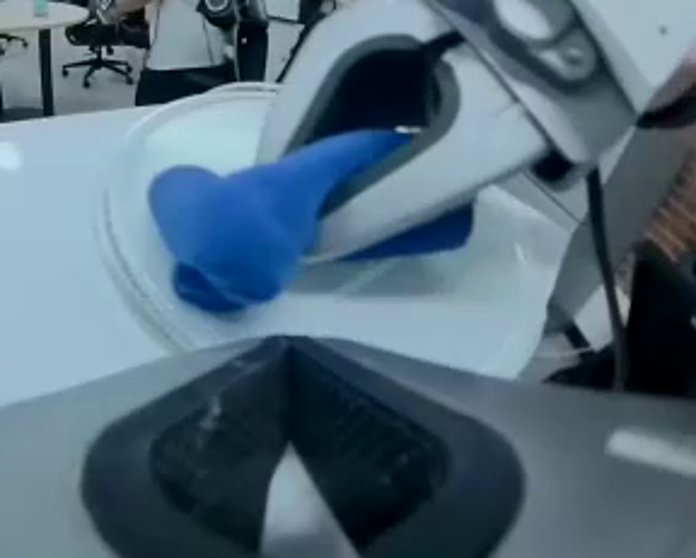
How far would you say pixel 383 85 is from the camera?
0.457 feet

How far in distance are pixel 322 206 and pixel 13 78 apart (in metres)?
3.64

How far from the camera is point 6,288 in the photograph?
108 mm

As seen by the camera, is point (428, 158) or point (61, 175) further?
point (61, 175)

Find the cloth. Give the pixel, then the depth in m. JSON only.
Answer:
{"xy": [225, 237], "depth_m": 0.097}

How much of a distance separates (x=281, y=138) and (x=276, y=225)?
4.4 centimetres

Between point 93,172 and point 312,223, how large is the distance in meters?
0.14

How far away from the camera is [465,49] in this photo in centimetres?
10.5

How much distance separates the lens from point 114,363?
11.3cm

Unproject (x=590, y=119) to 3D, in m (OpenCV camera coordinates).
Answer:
(0.076, -0.042, 0.096)

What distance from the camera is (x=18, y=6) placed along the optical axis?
1135 millimetres

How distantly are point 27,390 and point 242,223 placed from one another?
0.09m

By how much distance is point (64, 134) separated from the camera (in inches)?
6.84

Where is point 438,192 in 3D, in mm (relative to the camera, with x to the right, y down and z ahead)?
(29, -26, 113)

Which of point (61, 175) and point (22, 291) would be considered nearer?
point (22, 291)

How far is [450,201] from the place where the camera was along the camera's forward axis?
0.12 meters

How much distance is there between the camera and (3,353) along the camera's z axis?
0.315 feet
